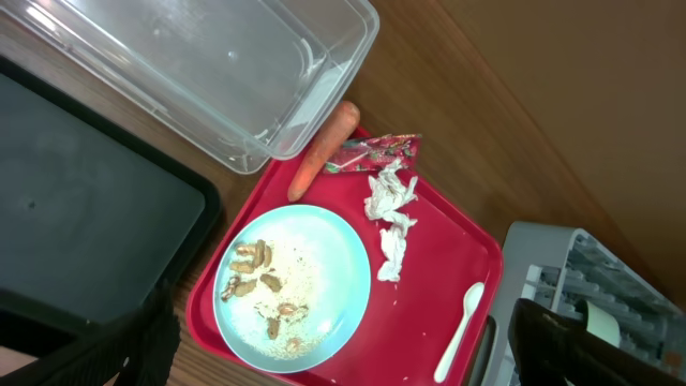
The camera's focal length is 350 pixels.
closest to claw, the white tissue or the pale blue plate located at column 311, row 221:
the pale blue plate
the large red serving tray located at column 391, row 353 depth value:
46.5 centimetres
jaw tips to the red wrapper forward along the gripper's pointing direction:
34.2 centimetres
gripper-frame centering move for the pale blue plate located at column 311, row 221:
3.8 centimetres to the left, then 13.5 centimetres down
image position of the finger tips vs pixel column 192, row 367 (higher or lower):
higher
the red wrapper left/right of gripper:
right
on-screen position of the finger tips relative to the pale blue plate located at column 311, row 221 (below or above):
below
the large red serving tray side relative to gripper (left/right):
right
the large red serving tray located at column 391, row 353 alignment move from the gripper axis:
6.5 centimetres to the right, then 32.5 centimetres down
